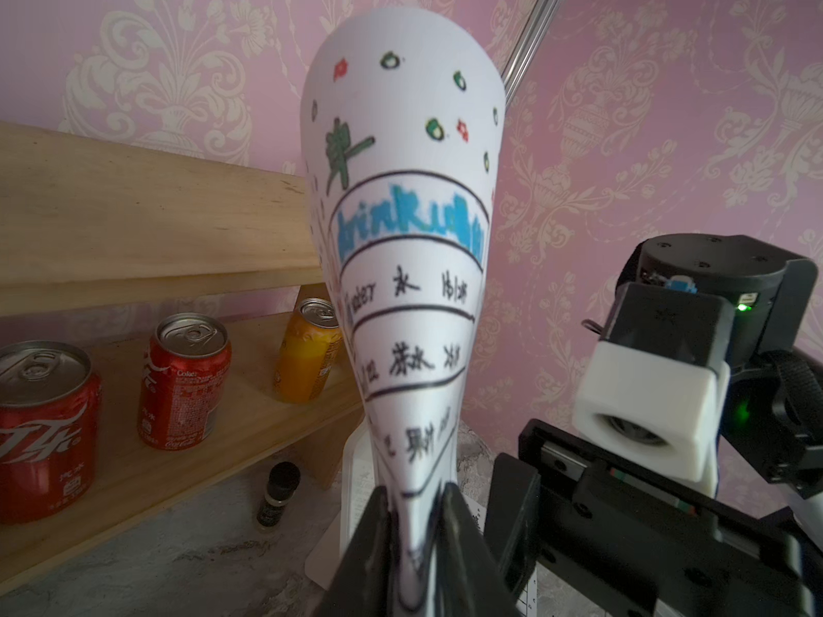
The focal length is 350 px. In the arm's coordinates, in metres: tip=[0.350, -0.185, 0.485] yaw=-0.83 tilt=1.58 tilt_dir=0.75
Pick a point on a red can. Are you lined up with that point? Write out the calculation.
Red can: pixel (31, 393)
Where the gripper would land if it went straight down: (417, 498)
Gap right in the image ≈ -0.195 m
Gap up in the image ≈ 0.104 m
Image right, in the arm's axes = (cos(yaw), sin(yaw)) = (cos(-0.83), sin(-0.83)) = (0.675, -0.738)
Image up, in the arm's axes = (-sin(yaw), cos(yaw)) = (0.738, 0.675)
Move = gap right × image right + gap up × image up = -0.195 × (0.675, -0.738) + 0.104 × (0.738, 0.675) = (-0.055, 0.214) m
New position = tip + move = (0.350, -0.185) + (-0.055, 0.214) = (0.295, 0.029) m
Distance to move = √((-0.055)² + 0.214²) = 0.221 m
Lined up (within 0.02 m)? 0.221 ≥ 0.02, so no
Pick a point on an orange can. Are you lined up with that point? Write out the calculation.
Orange can: pixel (312, 339)
Where the gripper would land if it went straight down: (417, 498)
Gap right in the image ≈ -0.058 m
Gap up in the image ≈ 0.267 m
Image right, in the arm's axes = (cos(yaw), sin(yaw)) = (cos(-0.83), sin(-0.83)) = (0.675, -0.738)
Image up, in the arm's axes = (-sin(yaw), cos(yaw)) = (0.738, 0.675)
Move = gap right × image right + gap up × image up = -0.058 × (0.675, -0.738) + 0.267 × (0.738, 0.675) = (0.158, 0.223) m
New position = tip + move = (0.350, -0.185) + (0.158, 0.223) = (0.508, 0.038) m
Distance to move = √(0.158² + 0.223²) = 0.273 m
Lined up (within 0.02 m)? 0.273 ≥ 0.02, so no
